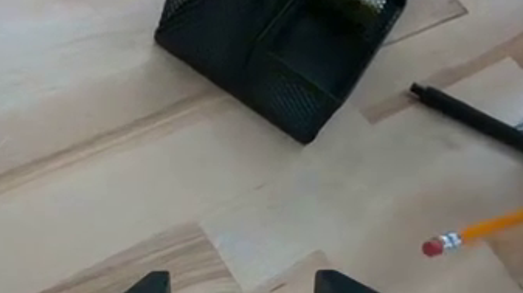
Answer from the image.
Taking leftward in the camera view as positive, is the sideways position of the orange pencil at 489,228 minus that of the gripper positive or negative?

negative

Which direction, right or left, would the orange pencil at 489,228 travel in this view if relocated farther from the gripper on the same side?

right

